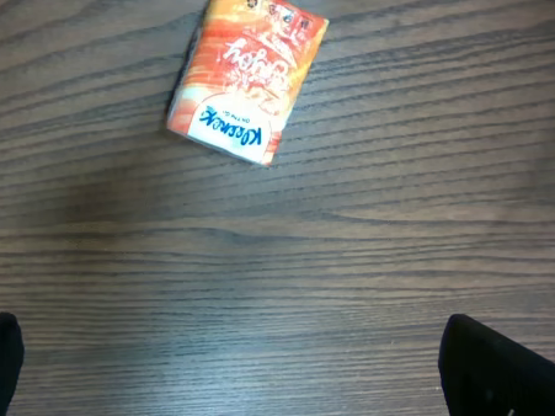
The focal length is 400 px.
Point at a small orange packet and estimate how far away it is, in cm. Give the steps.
Location: (254, 47)
Edge pixels: (191, 47), (298, 91)
Apparent size = √((298 - 191)² + (91 - 47)²) = 116 px
Physical size ≈ 5.3 cm
Depth = focal length × physical size / apparent size = 400 × 5.3 / 116 = 18.3 cm
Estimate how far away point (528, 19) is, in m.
0.216
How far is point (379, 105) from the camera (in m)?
0.219
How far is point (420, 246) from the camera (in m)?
0.233
